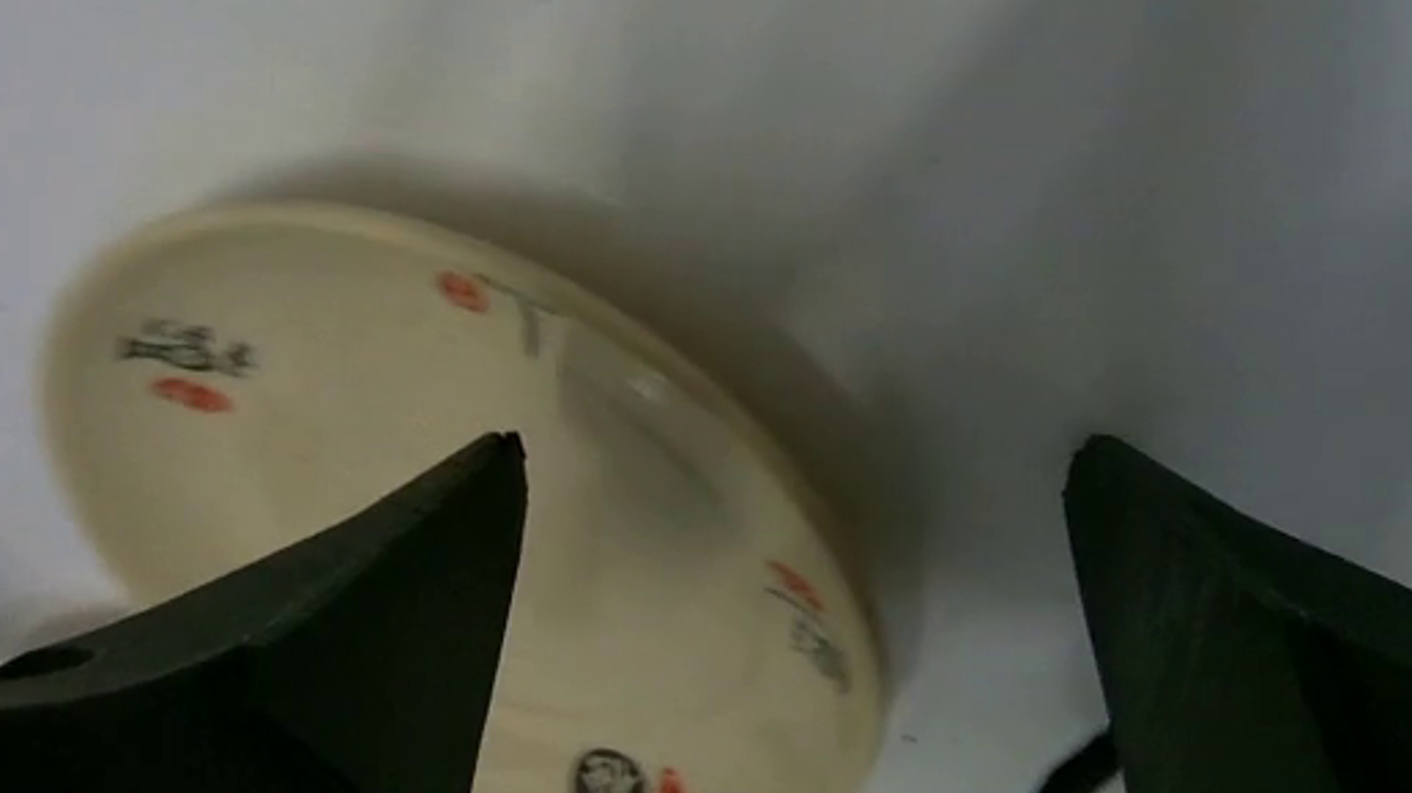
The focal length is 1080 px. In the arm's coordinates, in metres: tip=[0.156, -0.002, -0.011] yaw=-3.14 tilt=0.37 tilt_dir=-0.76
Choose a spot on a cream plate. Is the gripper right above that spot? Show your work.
Cream plate: at (258, 367)
Spot straight below the gripper: (796, 453)
Gap right in the image ≈ -0.091 m
Gap up in the image ≈ -0.005 m, ignoring height (the point only appears above the landing spot because of the viewpoint)
Image right, in the arm's axes = (cos(yaw), sin(yaw)) = (cos(-3.14), sin(-3.14)) = (-1.000, -0.002)
Image up, in the arm's axes = (-sin(yaw), cos(yaw)) = (0.002, -1.000)
Move = gap right · image right + gap up · image up = -0.091 · (-1.000, -0.002) + (-0.005) · (0.002, -1.000) = (0.091, 0.005) m
New position = tip + move = (0.156, -0.002) + (0.091, 0.005) = (0.247, 0.003) m
Distance to move = √(0.091² + 0.005²) = 0.091 m
Lined up (within 0.02 m)? 0.091 ≥ 0.02, so no
